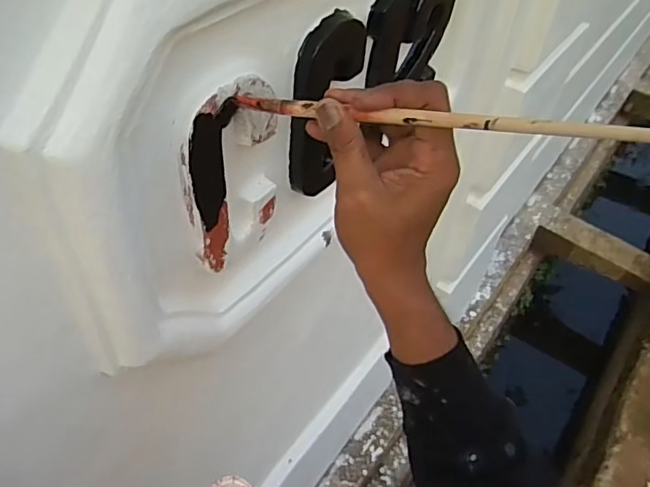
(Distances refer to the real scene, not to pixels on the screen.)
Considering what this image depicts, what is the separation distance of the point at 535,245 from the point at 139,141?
6.438ft

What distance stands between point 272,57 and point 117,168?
0.555 feet

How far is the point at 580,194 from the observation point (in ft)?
7.627

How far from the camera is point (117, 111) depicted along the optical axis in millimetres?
295

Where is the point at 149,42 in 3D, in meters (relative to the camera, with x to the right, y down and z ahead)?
(-0.099, -0.114, 0.291)

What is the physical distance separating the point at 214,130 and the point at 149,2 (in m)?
0.126

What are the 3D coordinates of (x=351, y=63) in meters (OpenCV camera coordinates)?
(0.024, -0.168, 0.488)

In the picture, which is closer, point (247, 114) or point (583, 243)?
point (247, 114)

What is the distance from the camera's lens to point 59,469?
0.479m

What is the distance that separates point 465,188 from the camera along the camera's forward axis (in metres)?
1.127

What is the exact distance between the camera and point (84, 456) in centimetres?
50.4

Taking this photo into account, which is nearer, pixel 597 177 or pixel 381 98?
pixel 381 98

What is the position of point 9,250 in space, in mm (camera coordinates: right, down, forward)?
(-191, 4, 314)

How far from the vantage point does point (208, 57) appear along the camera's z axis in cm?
35.9

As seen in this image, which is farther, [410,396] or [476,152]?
[476,152]

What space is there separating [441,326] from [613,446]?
4.115ft

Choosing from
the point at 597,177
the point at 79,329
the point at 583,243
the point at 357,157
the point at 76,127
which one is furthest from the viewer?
the point at 597,177

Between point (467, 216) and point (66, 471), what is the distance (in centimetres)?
91.7

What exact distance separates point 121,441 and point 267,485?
55.3 centimetres

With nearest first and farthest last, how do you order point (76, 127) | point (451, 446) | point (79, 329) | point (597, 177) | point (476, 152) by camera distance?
point (76, 127) < point (451, 446) < point (79, 329) < point (476, 152) < point (597, 177)

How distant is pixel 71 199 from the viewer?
30.8cm

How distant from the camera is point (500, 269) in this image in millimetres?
1841

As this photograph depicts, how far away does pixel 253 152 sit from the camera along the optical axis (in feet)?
1.604
